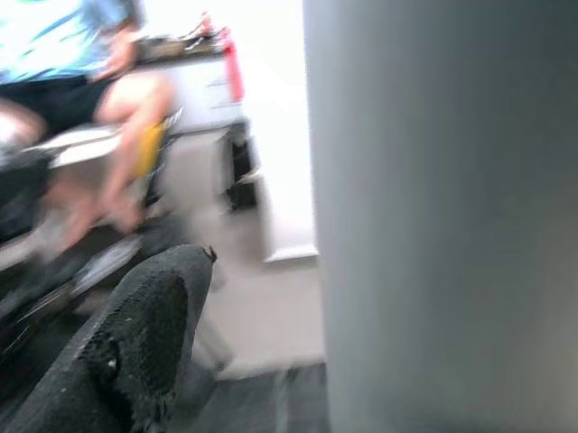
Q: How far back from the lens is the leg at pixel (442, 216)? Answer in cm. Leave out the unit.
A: 4.9
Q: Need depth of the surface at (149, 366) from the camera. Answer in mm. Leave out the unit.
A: 68
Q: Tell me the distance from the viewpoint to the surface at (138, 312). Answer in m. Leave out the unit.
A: 0.063
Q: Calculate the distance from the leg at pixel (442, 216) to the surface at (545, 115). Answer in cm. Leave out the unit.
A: 1.7
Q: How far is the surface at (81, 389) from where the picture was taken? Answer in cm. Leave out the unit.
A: 5.8
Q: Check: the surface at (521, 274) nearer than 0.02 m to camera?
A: Nope.
